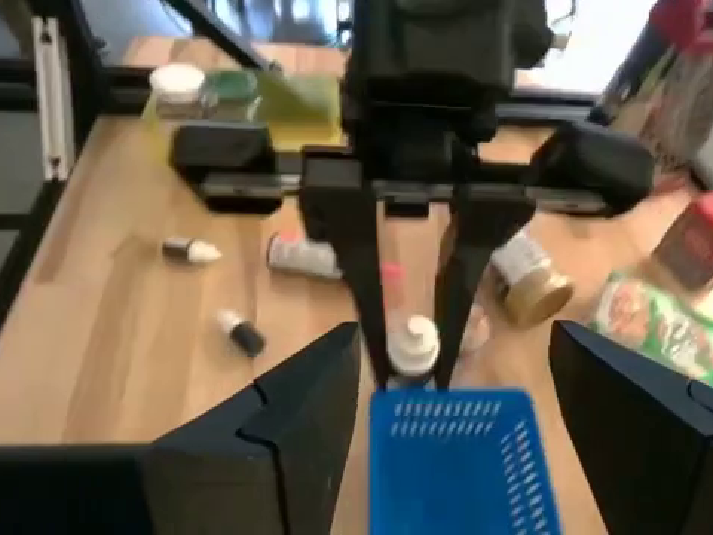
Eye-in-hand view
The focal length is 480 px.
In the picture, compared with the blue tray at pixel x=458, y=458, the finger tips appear higher.
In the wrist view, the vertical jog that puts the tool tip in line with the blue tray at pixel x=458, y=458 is 8.0 inches down.
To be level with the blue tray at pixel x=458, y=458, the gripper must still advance 7.4 inches.
